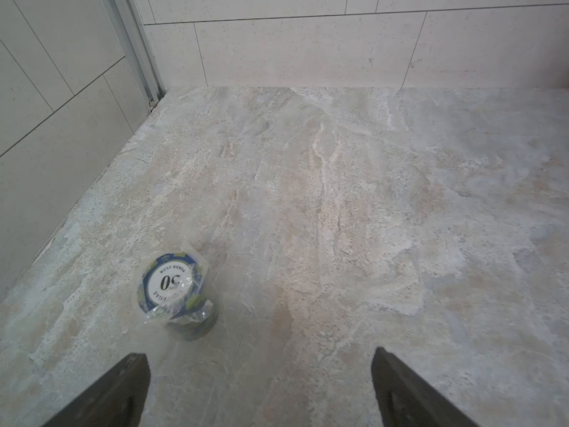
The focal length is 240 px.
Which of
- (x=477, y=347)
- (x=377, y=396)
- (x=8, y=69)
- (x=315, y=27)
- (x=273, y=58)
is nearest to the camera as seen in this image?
(x=377, y=396)

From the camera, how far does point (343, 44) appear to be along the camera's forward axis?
1.155 feet

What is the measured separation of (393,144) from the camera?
0.897 feet

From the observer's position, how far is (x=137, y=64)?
36.2 cm

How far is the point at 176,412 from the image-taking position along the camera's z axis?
13.2 centimetres

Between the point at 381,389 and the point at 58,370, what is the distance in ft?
0.638

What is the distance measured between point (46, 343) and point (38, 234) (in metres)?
0.134

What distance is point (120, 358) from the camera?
0.148 metres

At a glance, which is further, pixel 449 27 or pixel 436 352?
pixel 449 27

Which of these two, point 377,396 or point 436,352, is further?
point 436,352

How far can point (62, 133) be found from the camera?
0.258 metres

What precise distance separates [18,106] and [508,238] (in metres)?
0.448

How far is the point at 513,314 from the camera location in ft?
0.548

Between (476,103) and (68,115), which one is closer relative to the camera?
(68,115)

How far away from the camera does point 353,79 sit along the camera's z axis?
1.201 ft

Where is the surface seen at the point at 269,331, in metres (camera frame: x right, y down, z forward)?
(-0.011, 0.074, 0.159)

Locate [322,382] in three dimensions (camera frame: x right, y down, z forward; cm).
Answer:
(2.2, 9.3, 14.2)

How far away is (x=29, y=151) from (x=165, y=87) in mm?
232

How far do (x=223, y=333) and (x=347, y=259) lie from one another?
0.341 ft

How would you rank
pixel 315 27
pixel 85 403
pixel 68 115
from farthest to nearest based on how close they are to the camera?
pixel 315 27
pixel 68 115
pixel 85 403

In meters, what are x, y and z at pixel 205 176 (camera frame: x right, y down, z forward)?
(-0.085, -0.036, 0.251)

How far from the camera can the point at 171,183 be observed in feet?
0.809

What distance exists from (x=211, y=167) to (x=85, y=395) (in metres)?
0.221
